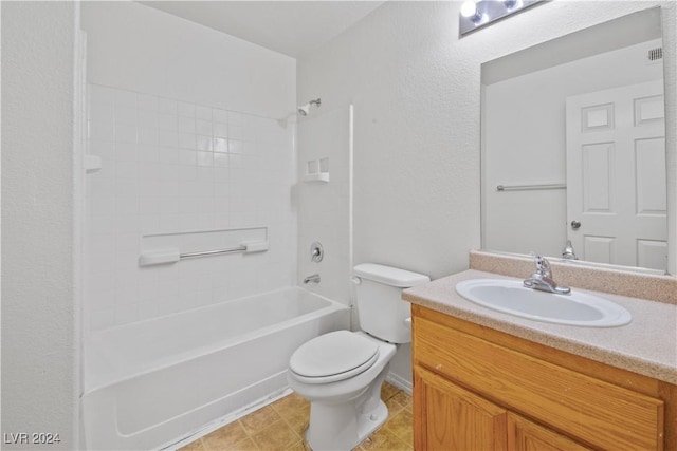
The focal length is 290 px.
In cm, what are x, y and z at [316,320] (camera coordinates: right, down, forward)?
(-14, 61, 187)

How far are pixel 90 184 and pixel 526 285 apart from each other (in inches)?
89.1

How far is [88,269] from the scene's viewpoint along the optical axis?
168 cm

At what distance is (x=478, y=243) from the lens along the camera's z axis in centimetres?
136

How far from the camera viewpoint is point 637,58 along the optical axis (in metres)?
0.97

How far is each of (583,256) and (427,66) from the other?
1.14m

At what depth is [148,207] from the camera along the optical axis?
1871mm

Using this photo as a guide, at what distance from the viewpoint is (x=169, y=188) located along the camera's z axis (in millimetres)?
1946

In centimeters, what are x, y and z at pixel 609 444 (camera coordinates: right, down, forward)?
(60, 48, 64)

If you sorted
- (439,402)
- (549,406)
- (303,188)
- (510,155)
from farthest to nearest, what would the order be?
(303,188), (510,155), (439,402), (549,406)

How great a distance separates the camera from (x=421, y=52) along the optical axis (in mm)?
1554

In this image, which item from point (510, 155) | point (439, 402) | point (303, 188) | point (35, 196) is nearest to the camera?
point (35, 196)

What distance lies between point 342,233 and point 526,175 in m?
1.17

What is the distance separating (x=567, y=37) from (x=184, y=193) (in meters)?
2.19

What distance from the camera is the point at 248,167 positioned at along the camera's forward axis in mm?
2279

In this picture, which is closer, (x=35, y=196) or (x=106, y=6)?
(x=35, y=196)

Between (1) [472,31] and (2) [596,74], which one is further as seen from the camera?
(1) [472,31]

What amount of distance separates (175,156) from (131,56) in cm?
62

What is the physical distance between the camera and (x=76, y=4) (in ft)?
2.15

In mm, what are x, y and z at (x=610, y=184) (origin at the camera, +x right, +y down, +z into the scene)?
(953, -144, 1018)

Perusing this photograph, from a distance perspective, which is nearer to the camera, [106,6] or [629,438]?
[629,438]

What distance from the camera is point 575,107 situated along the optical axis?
1098mm

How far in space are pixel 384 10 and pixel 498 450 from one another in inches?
84.0
